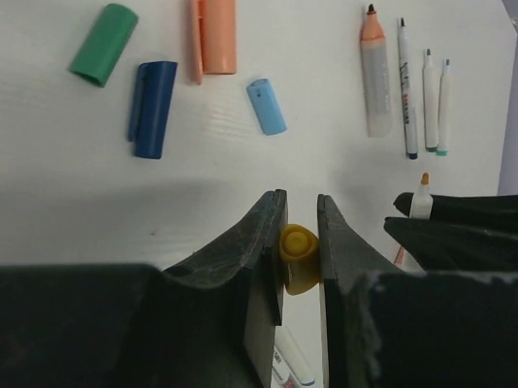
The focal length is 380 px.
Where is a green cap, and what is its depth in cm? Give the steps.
Position in the image: (93, 63)
Edges: (85, 78), (123, 6)
Apparent size = sqrt((123 - 85)^2 + (78 - 6)^2) = 81 px
Actual size: about 3.1 cm
Distance = focal length * actual size / apparent size = 380 * 3.1 / 81 = 14.5 cm
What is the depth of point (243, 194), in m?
0.210
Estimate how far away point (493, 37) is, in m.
0.608
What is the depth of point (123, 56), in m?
0.151
